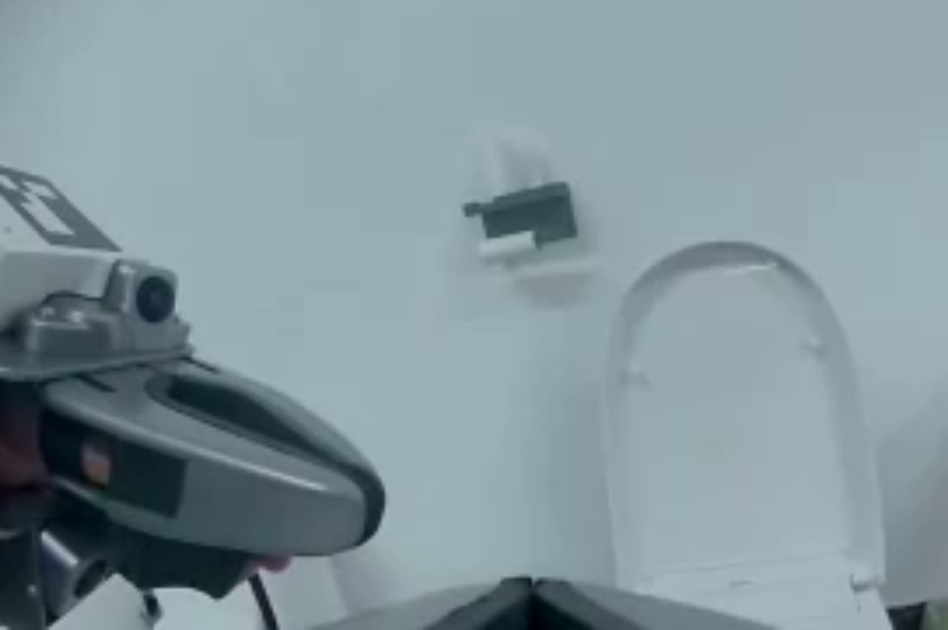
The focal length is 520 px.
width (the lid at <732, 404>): 0.40 m.
